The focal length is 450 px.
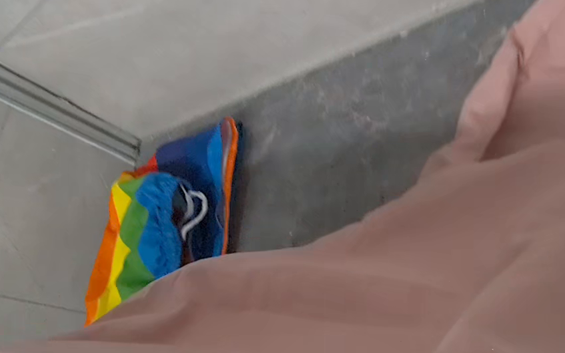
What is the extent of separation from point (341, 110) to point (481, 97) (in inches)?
6.82

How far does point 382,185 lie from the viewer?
16.20 inches

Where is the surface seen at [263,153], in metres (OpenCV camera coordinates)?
(-0.020, -0.025, 0.565)

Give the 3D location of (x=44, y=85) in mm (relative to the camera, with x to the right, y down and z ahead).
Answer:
(-364, -128, 777)

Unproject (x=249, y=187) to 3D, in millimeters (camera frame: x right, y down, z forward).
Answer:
(-37, 15, 558)

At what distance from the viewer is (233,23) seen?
21.43 inches

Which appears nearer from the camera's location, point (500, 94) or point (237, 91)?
point (500, 94)

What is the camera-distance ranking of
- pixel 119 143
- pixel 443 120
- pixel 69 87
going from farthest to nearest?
pixel 119 143
pixel 69 87
pixel 443 120

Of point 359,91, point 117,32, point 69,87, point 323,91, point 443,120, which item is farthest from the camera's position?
point 69,87

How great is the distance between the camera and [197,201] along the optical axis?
1.840ft

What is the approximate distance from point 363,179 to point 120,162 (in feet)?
1.878

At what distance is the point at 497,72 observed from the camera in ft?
1.129

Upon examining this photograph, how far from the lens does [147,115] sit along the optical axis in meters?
0.790

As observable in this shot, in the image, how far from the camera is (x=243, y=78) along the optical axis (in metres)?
0.630

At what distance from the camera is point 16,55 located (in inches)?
28.22

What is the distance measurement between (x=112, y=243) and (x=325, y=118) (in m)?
0.362

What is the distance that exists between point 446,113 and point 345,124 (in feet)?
0.385

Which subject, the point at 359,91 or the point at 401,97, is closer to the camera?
the point at 401,97

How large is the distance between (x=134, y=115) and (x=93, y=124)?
0.088 m

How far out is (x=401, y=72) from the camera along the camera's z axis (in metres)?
0.450

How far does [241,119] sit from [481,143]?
0.361 meters

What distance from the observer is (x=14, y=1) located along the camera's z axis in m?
0.610

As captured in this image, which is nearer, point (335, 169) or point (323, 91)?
point (335, 169)
